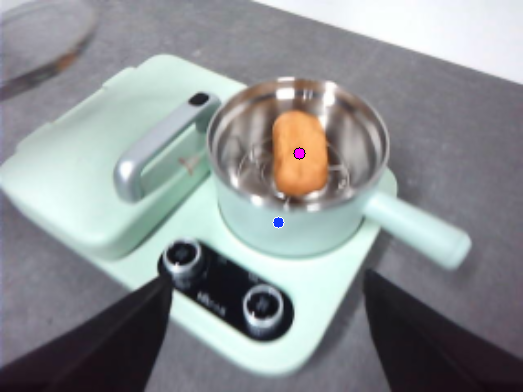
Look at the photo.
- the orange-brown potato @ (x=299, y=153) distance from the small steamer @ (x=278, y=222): 0.06 meters
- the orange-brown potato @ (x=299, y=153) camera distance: 0.31 meters
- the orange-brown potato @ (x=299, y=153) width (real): 0.05 meters
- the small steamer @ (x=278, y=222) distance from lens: 0.29 meters
